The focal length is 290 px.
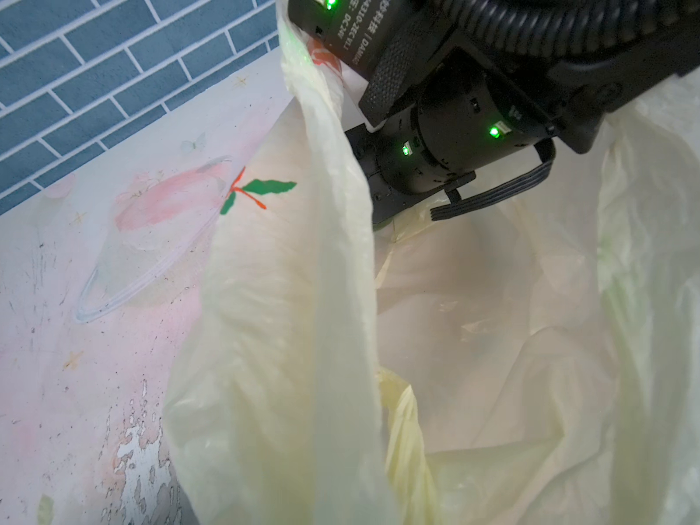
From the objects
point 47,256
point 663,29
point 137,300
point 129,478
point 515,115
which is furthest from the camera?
point 47,256

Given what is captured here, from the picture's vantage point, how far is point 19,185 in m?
0.468

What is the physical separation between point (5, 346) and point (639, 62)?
57.3cm

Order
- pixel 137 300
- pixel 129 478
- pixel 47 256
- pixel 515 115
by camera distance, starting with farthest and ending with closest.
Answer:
pixel 47 256, pixel 137 300, pixel 129 478, pixel 515 115

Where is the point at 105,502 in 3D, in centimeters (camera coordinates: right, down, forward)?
(-21.6, 19.8, 23.6)

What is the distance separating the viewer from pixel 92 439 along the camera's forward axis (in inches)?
10.38

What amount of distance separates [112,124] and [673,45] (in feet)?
2.191

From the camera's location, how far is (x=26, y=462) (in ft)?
0.856

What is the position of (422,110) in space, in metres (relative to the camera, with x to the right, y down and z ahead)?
(0.034, -0.068, 0.148)

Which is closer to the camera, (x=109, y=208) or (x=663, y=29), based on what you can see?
(x=663, y=29)

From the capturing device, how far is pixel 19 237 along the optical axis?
423 millimetres

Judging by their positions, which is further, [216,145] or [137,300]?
[216,145]

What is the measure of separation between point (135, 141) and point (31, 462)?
1.430ft

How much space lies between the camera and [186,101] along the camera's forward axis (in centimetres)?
55.1

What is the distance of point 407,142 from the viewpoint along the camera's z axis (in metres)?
0.165

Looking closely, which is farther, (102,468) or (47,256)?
(47,256)

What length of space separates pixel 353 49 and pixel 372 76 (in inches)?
0.47

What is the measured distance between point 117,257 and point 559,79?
46.5cm

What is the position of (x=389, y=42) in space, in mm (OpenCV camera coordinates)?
(14, -75, 114)

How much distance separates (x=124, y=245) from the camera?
0.381 m

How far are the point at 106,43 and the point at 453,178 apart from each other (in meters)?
0.565

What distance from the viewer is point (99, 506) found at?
235 millimetres

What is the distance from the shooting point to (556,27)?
0.292 ft
